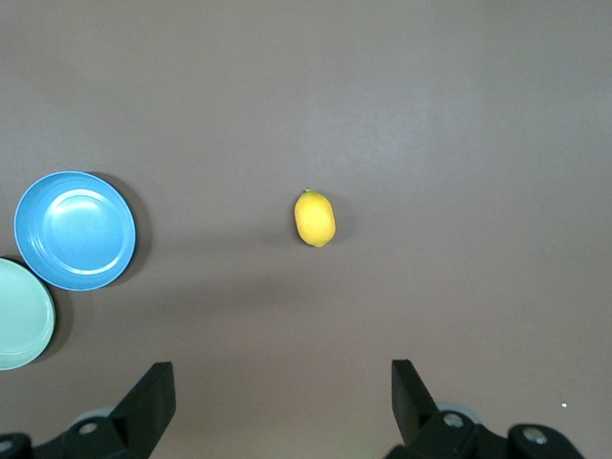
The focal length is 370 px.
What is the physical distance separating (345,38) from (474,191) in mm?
319

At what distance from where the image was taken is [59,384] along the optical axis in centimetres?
65.9

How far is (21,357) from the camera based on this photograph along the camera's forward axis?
63.7 cm

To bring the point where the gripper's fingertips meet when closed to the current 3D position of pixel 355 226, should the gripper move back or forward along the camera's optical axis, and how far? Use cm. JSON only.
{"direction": "forward", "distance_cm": 44.8}

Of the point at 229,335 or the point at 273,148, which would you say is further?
the point at 229,335

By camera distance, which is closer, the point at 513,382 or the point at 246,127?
the point at 246,127

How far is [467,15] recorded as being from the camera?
0.566 m

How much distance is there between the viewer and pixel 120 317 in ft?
2.100

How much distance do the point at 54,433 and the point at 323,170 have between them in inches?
26.76

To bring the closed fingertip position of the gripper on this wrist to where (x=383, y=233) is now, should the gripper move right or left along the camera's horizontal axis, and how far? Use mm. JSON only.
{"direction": "right", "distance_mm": 136}

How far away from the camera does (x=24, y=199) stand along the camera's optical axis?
1.939ft

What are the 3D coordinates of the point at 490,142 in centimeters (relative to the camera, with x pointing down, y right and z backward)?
(-14.1, 29.1, -59.0)

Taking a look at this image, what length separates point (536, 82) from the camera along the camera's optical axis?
0.576 metres

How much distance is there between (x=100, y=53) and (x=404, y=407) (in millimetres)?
677

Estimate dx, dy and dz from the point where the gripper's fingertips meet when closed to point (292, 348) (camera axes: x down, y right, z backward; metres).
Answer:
(0.144, -0.017, -0.478)

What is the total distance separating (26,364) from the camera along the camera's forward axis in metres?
0.655

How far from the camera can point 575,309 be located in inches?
24.55

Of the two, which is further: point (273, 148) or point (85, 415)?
point (85, 415)

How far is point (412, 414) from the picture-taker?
4.68 inches

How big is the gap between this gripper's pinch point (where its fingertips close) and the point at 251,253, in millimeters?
466

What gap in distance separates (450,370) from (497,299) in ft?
0.483

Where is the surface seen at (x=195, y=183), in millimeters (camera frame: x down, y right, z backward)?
(-79, -185, -608)

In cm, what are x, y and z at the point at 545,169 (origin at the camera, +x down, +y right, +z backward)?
(-9.9, 38.4, -59.4)

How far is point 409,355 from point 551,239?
305 mm

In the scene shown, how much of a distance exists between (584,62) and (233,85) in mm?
549
